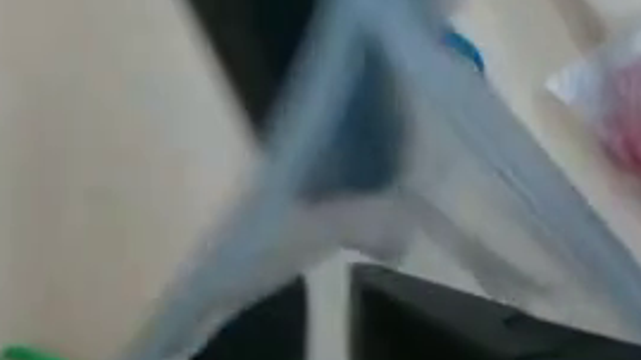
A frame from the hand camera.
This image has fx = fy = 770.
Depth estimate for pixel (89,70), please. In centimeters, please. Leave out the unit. 25.8
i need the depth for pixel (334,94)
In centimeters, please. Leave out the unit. 6.6
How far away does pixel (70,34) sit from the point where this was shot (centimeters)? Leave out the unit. 26.2
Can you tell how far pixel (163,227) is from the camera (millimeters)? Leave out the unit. 240
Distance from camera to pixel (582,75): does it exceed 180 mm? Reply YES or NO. YES
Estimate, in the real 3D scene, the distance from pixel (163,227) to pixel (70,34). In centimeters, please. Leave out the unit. 7.9
